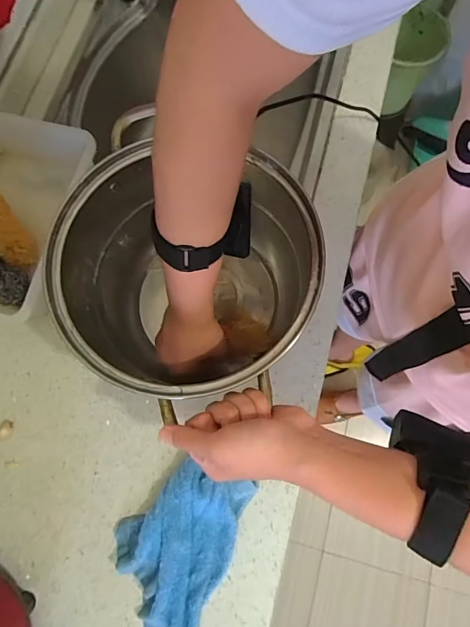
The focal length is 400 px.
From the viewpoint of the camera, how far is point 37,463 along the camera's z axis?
49.3cm

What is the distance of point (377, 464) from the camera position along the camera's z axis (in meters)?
0.278

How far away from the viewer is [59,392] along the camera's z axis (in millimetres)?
510

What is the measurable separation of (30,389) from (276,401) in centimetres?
30.9

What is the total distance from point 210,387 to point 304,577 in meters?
1.200

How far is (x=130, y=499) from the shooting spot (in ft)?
1.569

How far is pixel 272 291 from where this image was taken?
21.05 inches

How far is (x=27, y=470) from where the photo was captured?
1.617 ft

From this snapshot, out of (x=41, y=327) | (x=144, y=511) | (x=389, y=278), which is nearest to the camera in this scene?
(x=389, y=278)

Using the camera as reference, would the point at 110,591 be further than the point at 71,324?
Yes

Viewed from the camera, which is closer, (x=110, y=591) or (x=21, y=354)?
(x=110, y=591)

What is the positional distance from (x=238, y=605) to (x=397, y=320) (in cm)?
35.2

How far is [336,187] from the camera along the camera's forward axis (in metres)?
0.559

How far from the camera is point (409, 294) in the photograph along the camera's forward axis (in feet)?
1.267

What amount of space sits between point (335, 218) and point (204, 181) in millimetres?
313

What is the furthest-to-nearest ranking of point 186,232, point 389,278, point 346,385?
point 346,385 → point 389,278 → point 186,232

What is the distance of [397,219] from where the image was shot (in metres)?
0.400

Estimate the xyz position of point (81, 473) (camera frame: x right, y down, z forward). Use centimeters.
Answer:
(-18.3, 19.0, 48.8)

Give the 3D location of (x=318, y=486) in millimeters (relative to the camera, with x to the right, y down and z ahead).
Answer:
(58, 120, 281)

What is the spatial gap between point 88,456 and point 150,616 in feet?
0.588

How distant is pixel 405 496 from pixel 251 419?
11.8 centimetres

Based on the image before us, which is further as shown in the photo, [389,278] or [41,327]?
[41,327]

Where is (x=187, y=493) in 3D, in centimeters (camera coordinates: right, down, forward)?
(-5.3, 19.8, 45.1)
